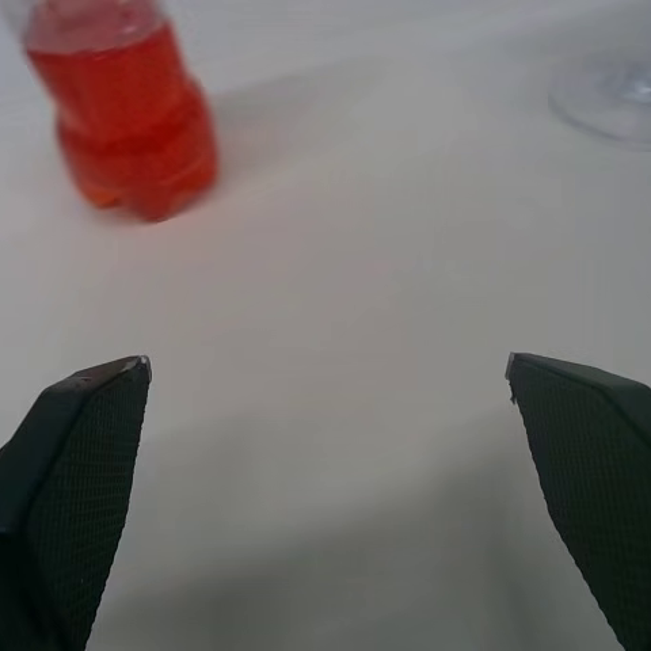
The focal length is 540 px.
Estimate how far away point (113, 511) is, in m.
0.081
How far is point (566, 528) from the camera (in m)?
0.082
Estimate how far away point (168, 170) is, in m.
0.185
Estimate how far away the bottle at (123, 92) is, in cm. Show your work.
True size ≈ 4.6 cm
Edges: (56, 120), (185, 67)
Size in pixels = √((185 - 56)² + (120 - 67)²) = 139 px
Distance from the camera = focal length · true size / size in pixels = 540 · 4.6 / 139 = 17.9 cm
